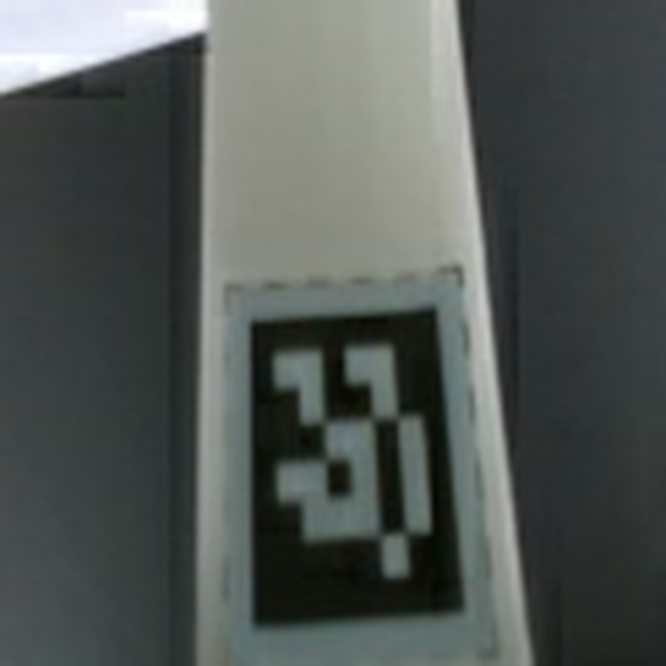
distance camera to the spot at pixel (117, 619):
38.9 cm
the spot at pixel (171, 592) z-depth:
38.1 cm
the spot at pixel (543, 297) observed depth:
31.3 cm
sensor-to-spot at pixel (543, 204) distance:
29.3 cm
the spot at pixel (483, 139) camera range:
27.8 cm
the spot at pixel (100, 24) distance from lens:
21.4 cm
